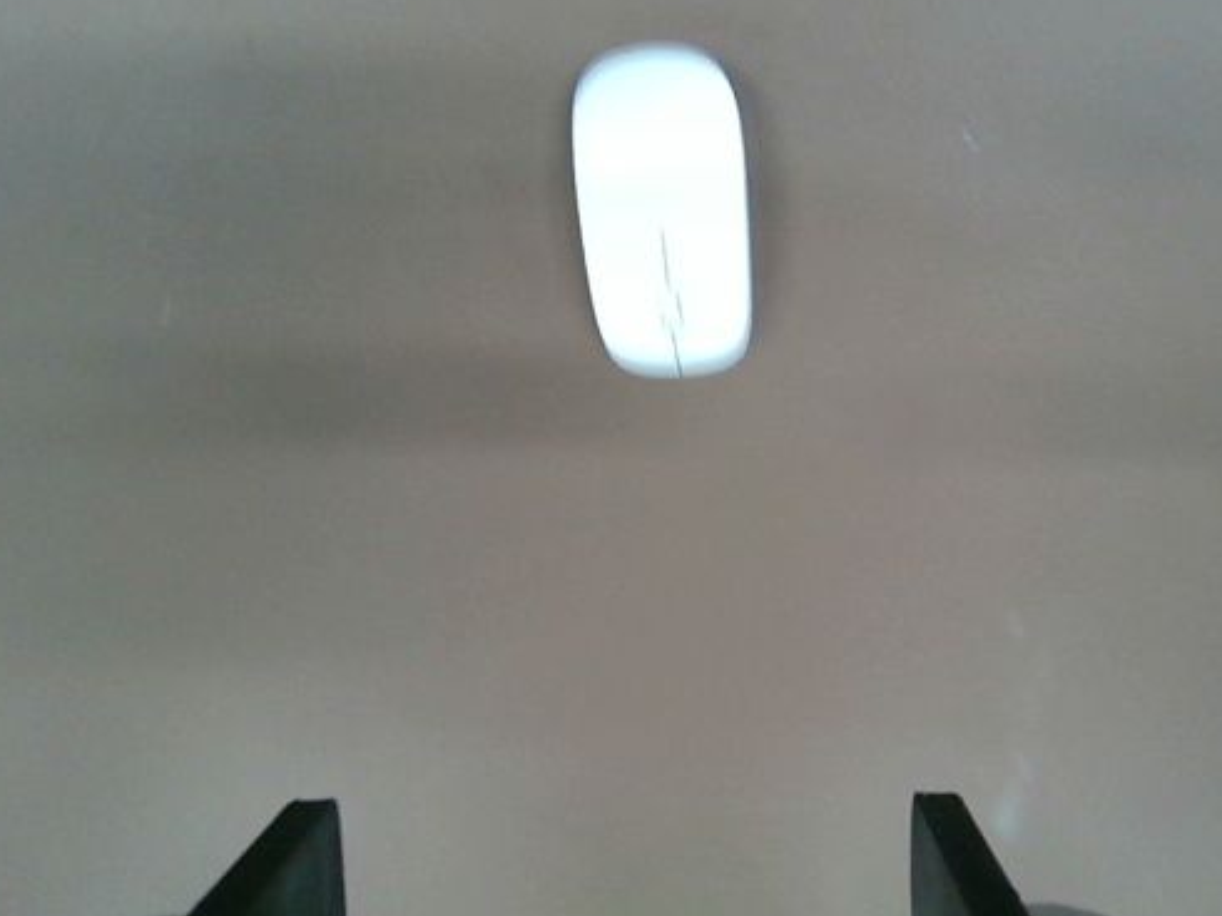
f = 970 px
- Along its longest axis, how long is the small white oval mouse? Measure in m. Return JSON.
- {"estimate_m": 0.116}
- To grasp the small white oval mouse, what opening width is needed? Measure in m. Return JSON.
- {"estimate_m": 0.057}
